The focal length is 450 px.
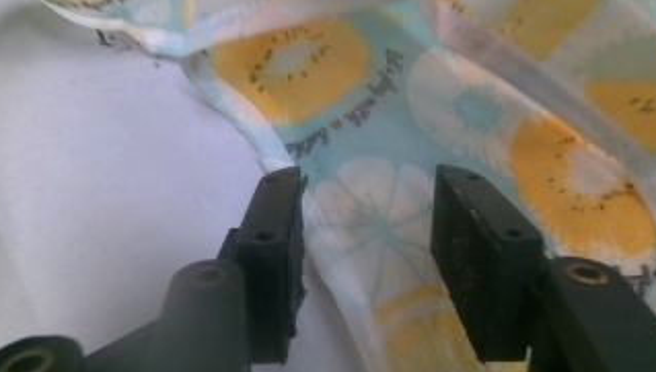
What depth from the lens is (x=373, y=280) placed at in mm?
102

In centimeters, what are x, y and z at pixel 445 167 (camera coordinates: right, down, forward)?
(2.5, -0.4, 9.5)

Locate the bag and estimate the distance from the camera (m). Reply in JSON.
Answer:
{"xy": [295, 64], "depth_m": 0.124}

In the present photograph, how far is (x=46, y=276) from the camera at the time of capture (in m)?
0.115

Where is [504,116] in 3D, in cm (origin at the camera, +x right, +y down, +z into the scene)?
(4.5, -1.8, 11.2)

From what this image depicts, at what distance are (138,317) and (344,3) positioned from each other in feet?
0.339

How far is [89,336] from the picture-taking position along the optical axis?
10.7 cm

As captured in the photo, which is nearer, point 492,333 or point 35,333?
point 492,333

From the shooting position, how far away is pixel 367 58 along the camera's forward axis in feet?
0.409

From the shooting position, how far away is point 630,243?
0.094m

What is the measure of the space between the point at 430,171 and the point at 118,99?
94 mm

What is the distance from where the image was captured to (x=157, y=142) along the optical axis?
127 mm

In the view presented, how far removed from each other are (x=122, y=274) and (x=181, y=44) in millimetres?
65

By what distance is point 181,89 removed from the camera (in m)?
0.124

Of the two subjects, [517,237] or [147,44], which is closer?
[517,237]

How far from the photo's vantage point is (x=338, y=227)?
0.320ft

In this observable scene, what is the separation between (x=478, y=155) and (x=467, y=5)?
48 millimetres
